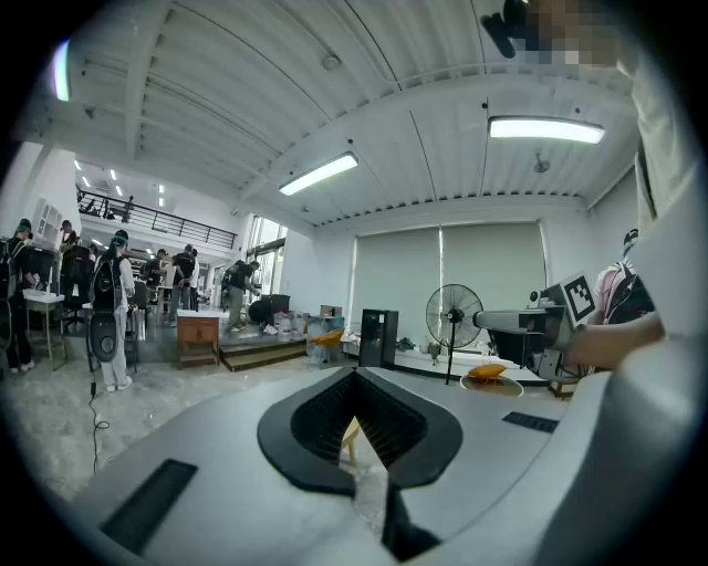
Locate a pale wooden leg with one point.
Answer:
[351, 439]

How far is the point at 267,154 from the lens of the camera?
1.722m

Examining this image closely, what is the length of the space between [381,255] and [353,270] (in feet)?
2.216

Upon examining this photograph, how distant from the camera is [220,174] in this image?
77.27 inches

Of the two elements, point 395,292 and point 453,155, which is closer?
point 453,155

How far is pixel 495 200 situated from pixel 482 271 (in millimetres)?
1201

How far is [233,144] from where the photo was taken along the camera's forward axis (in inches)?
57.28

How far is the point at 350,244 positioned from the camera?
3.580 m

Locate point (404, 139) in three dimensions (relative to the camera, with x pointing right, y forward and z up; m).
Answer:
(0.551, 1.480, 1.565)

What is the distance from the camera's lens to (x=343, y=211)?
3.265 m

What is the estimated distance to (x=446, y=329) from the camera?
2054 millimetres

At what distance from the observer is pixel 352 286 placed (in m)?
3.548

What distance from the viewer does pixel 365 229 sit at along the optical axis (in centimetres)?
341.7

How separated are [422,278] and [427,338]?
41.75 inches

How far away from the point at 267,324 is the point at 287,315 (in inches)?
21.16

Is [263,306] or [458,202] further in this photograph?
[263,306]

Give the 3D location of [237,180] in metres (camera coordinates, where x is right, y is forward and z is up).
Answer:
(-1.948, 2.186, 1.666)

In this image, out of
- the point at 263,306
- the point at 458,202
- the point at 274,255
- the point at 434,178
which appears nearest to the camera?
the point at 434,178
